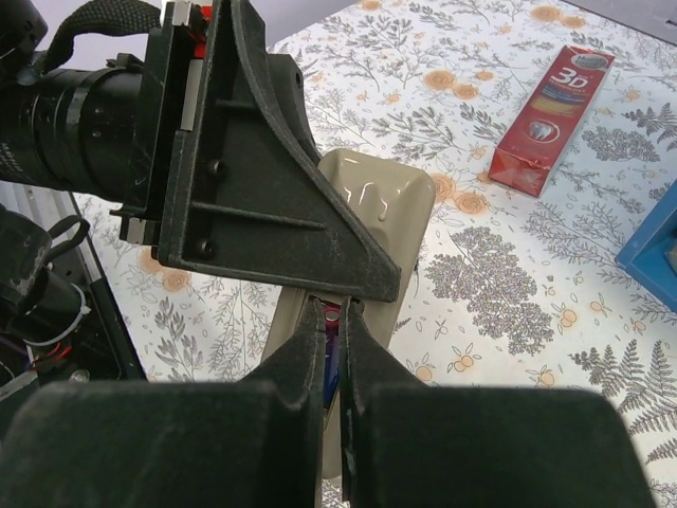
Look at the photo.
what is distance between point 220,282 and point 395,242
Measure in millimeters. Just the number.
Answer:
292
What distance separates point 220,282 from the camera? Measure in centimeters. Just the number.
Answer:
41.0
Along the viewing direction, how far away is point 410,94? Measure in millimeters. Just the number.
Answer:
522
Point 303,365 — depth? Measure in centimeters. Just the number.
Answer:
8.9
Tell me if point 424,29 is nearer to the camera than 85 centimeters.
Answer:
Yes
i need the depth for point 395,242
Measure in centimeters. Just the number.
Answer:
15.5
